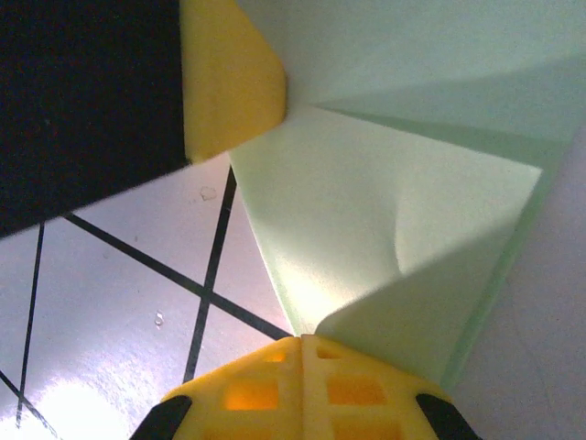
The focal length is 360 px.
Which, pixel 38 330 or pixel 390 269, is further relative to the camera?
pixel 38 330

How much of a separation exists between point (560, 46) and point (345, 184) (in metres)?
0.048

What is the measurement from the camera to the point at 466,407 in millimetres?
77

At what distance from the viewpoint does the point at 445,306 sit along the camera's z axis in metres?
0.078

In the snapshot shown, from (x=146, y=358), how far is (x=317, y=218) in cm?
8.5

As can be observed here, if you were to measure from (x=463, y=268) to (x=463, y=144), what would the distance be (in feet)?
0.084

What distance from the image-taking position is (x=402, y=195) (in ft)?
0.266

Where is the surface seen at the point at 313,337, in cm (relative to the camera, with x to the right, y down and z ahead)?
(0.5, 2.8, 8.8)

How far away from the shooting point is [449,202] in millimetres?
76

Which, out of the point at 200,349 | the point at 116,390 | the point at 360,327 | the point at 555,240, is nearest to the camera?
the point at 555,240

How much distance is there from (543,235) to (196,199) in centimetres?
9.0

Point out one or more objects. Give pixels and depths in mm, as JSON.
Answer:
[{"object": "paper", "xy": [395, 210], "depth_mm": 82}]

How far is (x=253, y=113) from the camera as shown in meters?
0.079

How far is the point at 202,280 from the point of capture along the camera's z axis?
11.3 centimetres

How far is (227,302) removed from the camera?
10.8 centimetres

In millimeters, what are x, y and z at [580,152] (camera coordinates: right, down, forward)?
(52, -13, 65)

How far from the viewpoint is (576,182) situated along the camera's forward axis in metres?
0.065

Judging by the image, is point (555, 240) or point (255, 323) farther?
point (255, 323)
